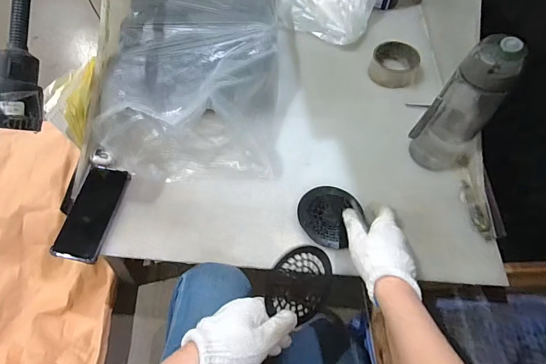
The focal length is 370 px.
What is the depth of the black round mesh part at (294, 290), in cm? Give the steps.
Opposite edges: (297, 246), (297, 326)
True size ≈ 9.6 cm
Apparent size = 326 - 246 = 80 px
Distance = focal length · true size / apparent size = 370 · 9.6 / 80 = 44.4 cm
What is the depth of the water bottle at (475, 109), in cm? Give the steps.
Opposite edges: (509, 35), (424, 168)
True size ≈ 23.5 cm
Apparent size = √((509 - 424)² + (168 - 35)²) = 158 px
Distance = focal length · true size / apparent size = 370 · 23.5 / 158 = 55.0 cm
